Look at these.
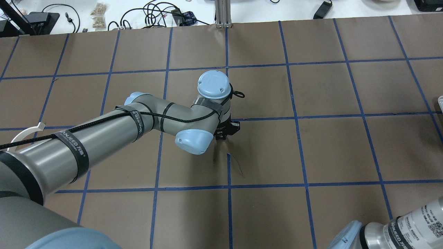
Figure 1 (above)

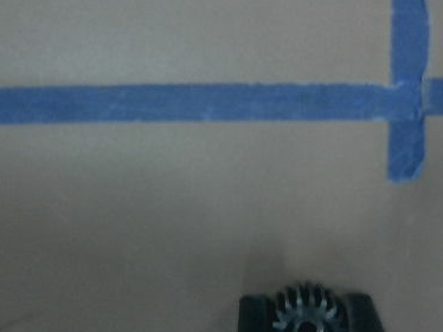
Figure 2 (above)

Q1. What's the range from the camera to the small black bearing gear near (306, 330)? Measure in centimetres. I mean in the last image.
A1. 14.3 cm

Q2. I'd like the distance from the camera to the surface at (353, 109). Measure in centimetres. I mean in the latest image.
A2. 14.2 cm

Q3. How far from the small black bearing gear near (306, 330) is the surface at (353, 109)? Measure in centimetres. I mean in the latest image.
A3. 5.9 cm

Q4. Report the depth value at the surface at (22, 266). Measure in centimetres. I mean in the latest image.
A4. 16.0 cm

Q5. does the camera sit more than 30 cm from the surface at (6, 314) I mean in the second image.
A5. no

